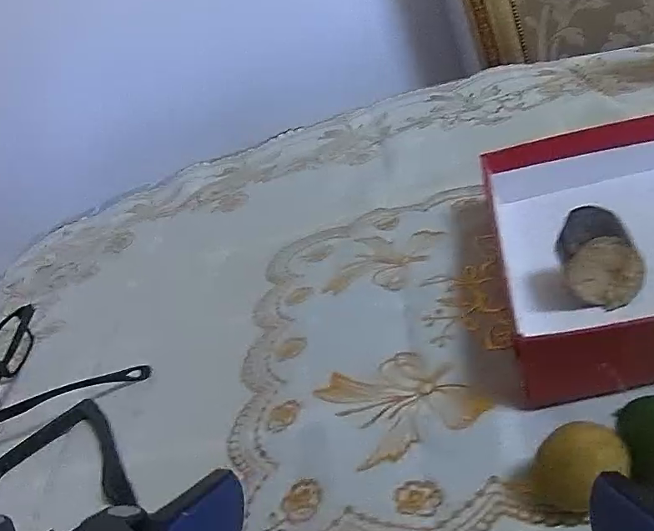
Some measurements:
### the depth at point 78,225?
Approximately 73.4 centimetres

### the depth at point 560,18?
Approximately 86.5 centimetres

### the depth at point 399,178?
Approximately 47.1 centimetres

### the depth at point 225,513?
Approximately 12.9 centimetres

